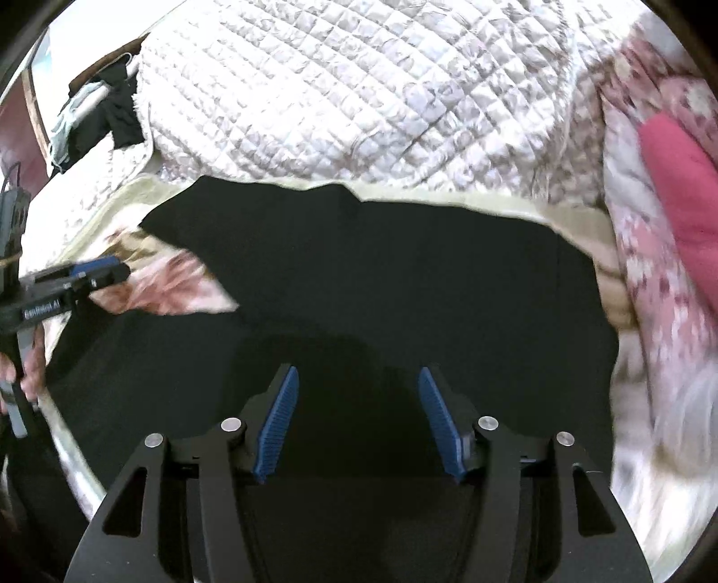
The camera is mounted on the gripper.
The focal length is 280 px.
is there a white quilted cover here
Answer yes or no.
Yes

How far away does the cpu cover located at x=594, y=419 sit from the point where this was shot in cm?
I can't see the cpu cover here.

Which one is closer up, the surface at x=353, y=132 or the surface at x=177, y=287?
The surface at x=177, y=287

